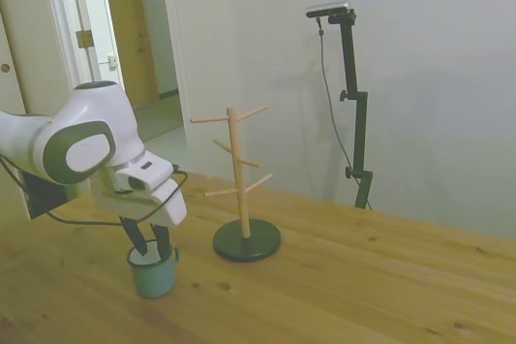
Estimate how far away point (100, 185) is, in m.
0.70
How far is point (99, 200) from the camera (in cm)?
72.1
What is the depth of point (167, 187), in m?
0.62
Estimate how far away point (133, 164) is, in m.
0.62
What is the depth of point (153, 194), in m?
0.61
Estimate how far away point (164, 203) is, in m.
0.61
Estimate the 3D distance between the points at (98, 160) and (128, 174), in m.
0.07
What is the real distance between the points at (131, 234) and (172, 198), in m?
0.16
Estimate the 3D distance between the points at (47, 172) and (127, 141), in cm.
13.1
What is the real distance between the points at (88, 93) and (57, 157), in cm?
10.8
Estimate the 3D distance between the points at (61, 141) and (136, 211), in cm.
20.8
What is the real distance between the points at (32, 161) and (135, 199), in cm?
18.6
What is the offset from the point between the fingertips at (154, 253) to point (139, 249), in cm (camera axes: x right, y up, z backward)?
-2.8, 0.6, -0.3
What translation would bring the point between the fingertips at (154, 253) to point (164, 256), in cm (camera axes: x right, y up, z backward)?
2.2, 0.4, 2.8
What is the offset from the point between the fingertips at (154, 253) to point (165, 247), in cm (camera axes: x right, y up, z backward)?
2.4, 2.1, 3.0
